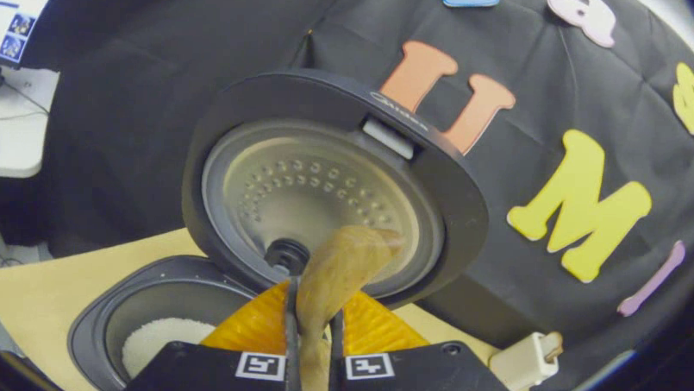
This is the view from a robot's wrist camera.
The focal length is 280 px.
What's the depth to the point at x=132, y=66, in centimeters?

56.4 centimetres

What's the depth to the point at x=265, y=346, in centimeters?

7.9 centimetres

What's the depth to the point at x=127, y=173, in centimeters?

74.1 centimetres

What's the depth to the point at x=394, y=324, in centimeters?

9.5 centimetres

